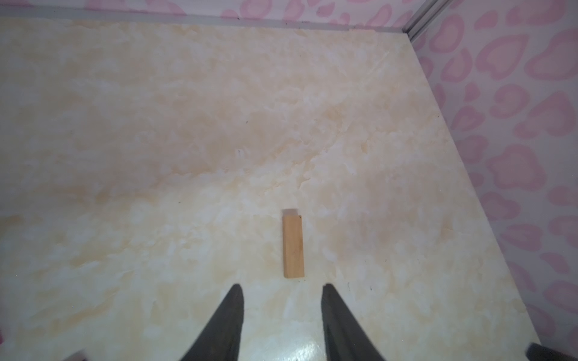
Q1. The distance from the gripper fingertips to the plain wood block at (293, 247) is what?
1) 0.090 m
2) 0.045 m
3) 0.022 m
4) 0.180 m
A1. 4

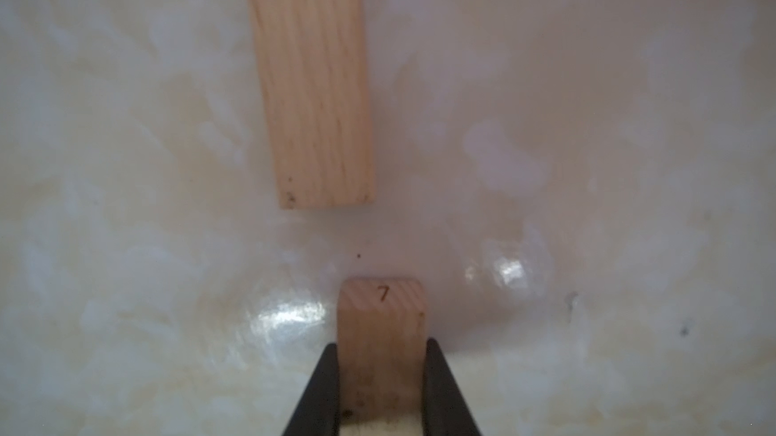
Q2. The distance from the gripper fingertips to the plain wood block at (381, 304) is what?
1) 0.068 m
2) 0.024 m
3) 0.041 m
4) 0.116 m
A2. 2

